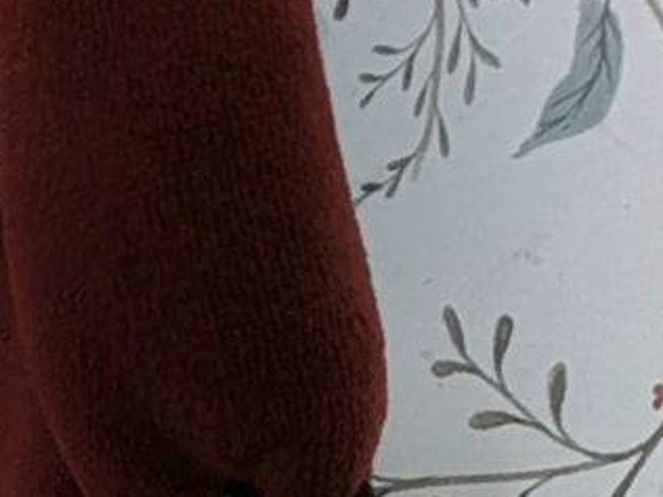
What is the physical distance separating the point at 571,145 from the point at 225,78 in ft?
0.179

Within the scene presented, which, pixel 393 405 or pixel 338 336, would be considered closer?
pixel 338 336

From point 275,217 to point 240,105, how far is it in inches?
0.56

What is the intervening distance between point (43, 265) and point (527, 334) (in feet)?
0.235

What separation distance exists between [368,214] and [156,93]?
0.043 metres

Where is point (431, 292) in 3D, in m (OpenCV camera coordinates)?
(0.016, 0.007, 0.112)

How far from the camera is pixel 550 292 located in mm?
107

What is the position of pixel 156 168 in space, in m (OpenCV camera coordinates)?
(-0.022, -0.010, 0.086)

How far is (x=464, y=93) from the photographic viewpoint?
0.362ft

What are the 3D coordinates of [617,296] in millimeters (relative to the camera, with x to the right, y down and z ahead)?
(44, 8, 104)

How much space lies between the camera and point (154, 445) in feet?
0.302

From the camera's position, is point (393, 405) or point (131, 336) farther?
point (393, 405)

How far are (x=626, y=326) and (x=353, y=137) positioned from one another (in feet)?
0.174

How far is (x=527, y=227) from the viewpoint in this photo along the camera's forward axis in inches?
4.24

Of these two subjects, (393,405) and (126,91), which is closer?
(126,91)

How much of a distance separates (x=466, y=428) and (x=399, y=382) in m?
0.013

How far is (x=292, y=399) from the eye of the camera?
8.7 cm

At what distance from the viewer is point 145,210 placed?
8.7cm

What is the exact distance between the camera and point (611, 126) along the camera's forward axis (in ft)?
0.340

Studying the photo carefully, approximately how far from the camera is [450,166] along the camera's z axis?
11.1 centimetres

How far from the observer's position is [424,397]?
11.2 cm
